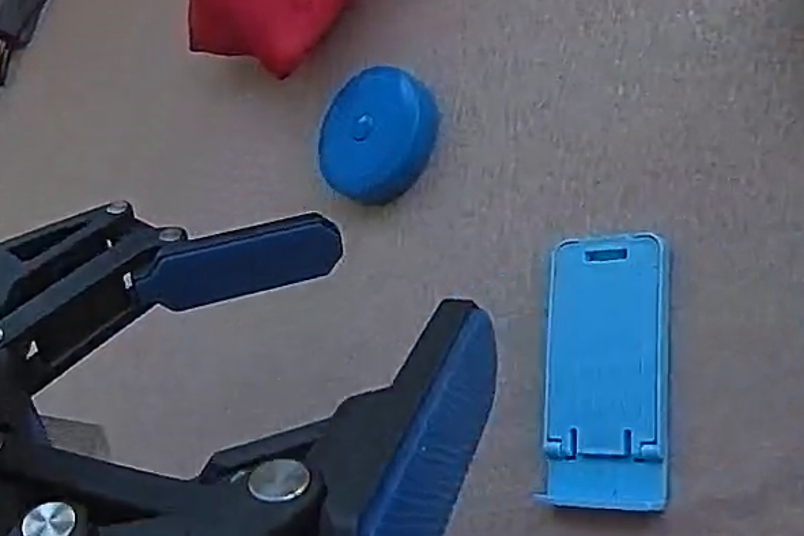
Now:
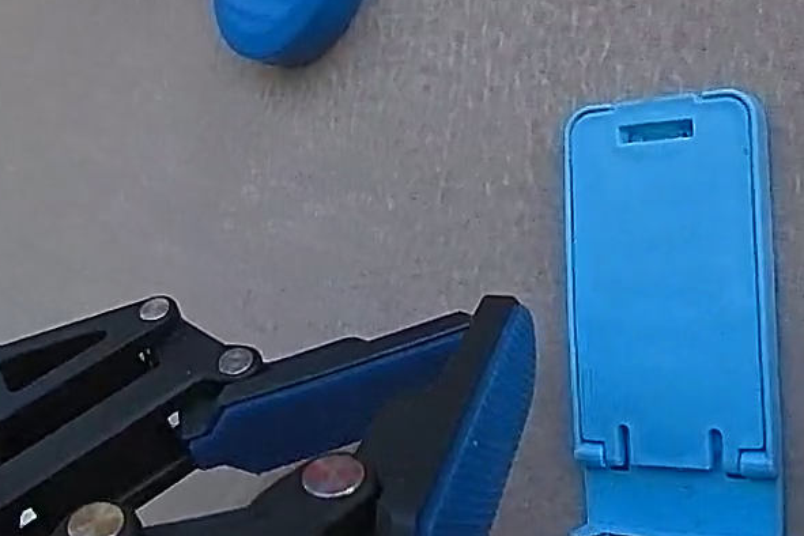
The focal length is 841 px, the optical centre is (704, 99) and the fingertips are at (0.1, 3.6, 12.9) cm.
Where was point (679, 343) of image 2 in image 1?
[609, 378]
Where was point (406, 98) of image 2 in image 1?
[451, 231]
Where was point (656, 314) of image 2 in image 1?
[596, 362]
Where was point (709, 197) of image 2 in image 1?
[633, 294]
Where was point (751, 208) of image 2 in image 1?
[657, 302]
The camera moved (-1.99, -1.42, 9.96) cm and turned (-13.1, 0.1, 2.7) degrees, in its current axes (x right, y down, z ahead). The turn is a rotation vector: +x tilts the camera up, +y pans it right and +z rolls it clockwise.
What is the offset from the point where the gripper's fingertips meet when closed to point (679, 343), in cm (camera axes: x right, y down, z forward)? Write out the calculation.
Match in image 1: (609, 378)
Lens distortion: too large to triangulate
Depth: about 13.4 cm
Right of the camera = (x - centre x) * depth / focal length = (679 - 704) * 13.4 / 841 = -0.4 cm
Down from the camera = (y - centre y) * depth / focal length = (343 - 99) * 13.4 / 841 = 3.9 cm
From the fingertips = (right, down, depth) - fingertips = (-0.4, 3.9, 13.4) - (0.1, 3.6, 12.9) = (-0.5, 0.3, 0.5) cm
Between the fingers? yes
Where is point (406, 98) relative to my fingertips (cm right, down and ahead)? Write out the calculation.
Match in image 1: (451, 231)
Lens distortion: too large to triangulate
Depth: about 17.1 cm
Right of the camera: about -6.3 cm
Down from the camera: about 0.0 cm
From the fingertips = (right, down, depth) - fingertips = (-6.3, 0.0, 17.1) - (0.1, 3.6, 12.9) = (-6.4, -3.6, 4.2) cm
Between the fingers? no
